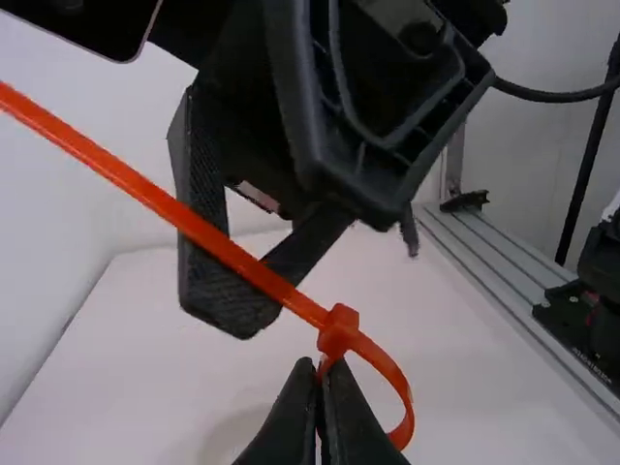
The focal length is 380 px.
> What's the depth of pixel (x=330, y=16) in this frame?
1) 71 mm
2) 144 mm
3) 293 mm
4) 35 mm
1
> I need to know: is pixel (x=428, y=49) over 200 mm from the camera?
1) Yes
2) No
2
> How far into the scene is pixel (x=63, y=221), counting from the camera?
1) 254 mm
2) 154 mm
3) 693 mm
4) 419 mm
3
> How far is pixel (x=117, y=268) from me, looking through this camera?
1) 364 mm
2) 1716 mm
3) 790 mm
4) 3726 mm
3
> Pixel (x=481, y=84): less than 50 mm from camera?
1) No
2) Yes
1
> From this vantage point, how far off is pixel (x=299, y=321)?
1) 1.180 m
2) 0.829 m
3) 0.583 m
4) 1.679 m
3
